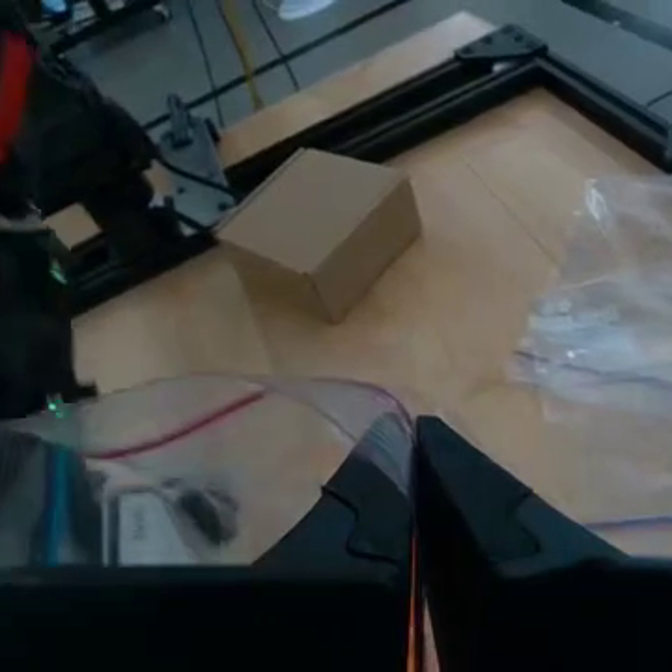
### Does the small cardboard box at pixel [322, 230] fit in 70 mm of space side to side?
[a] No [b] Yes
a

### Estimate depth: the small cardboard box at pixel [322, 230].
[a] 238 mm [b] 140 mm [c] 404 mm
c

